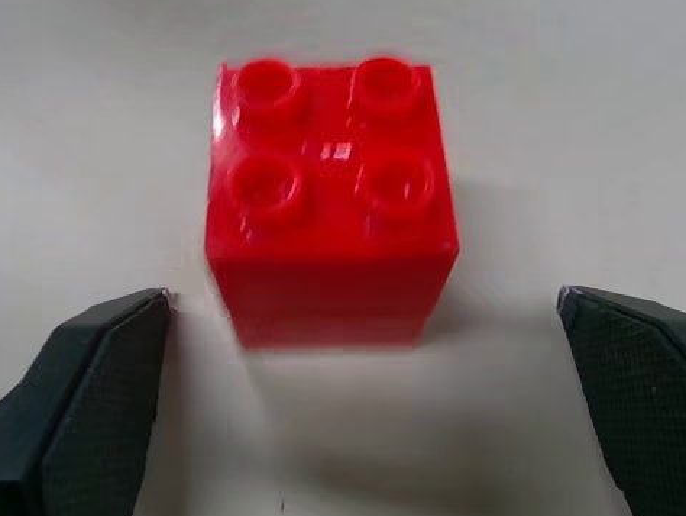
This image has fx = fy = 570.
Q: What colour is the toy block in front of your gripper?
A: The toy block is bright red.
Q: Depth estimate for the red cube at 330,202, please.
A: roughly 7.7 centimetres
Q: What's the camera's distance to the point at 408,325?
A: roughly 9.3 centimetres
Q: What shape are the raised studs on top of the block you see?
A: The studs are round, like short cylinders with a hollow in the top.
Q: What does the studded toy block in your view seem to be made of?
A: Shiny plastic
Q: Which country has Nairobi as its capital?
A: Kenya
